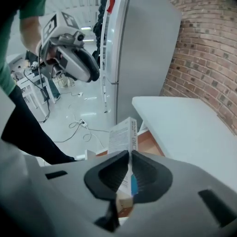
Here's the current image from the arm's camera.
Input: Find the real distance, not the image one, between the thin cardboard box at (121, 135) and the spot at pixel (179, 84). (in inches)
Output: 28.9 in
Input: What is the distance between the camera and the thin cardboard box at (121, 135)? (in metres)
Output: 0.138 m
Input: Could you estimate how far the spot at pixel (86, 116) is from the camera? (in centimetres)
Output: 123.1 cm
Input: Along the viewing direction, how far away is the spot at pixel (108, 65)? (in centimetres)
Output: 50.8 cm
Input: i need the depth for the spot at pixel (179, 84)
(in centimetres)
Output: 45.4 cm
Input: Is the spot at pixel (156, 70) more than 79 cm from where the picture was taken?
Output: no
